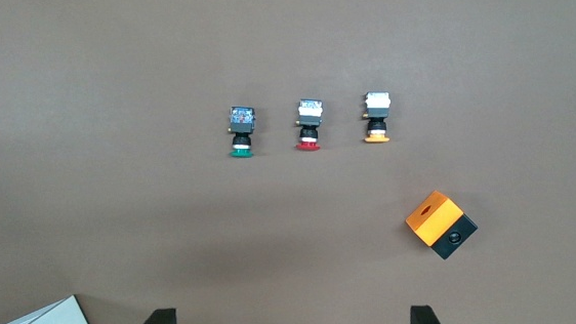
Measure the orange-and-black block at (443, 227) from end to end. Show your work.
Actual size ≈ 8.8 cm
Endpoints: (420, 204), (460, 244)
Apparent size = √((460 − 420)² + (244 − 204)²) = 57 px
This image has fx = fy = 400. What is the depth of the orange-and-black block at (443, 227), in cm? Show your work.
Depth = focal length × actual size / apparent size = 400 × 8.8 / 57 = 61.8 cm
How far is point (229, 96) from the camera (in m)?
0.646
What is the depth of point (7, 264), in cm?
68.1
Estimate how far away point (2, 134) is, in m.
0.656
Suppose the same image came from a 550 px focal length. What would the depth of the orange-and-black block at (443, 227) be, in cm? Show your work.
Depth = focal length × actual size / apparent size = 550 × 8.8 / 57 = 84.9 cm
